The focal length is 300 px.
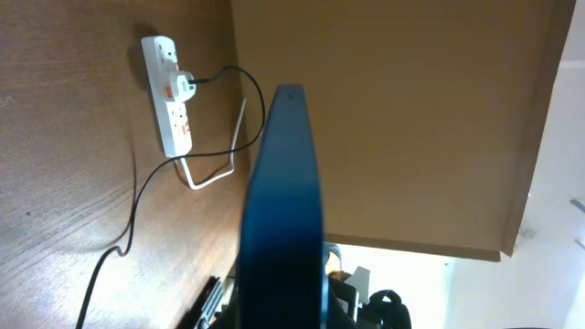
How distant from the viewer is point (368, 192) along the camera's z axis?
916mm

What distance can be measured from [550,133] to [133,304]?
2.834 metres

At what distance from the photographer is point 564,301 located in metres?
2.608

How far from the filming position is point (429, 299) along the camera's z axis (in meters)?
2.926

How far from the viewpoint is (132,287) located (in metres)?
0.466

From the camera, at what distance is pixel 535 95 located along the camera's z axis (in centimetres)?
72.0

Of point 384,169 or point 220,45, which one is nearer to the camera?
point 220,45

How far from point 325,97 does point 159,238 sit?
1.829ft

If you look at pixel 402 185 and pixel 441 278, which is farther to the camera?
pixel 441 278

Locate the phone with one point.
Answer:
(281, 219)

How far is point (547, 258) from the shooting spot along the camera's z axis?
252.2 cm

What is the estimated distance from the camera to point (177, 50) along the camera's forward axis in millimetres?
573

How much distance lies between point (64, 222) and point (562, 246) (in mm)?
3353

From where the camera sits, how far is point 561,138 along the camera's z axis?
2199 millimetres

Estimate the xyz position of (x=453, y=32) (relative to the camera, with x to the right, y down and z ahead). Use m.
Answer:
(0.391, -0.323, 0.716)

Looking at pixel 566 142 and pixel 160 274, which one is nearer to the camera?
pixel 160 274

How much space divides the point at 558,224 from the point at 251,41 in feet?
9.557

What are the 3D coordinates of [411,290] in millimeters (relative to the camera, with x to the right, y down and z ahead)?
(1181, 1243, 2934)
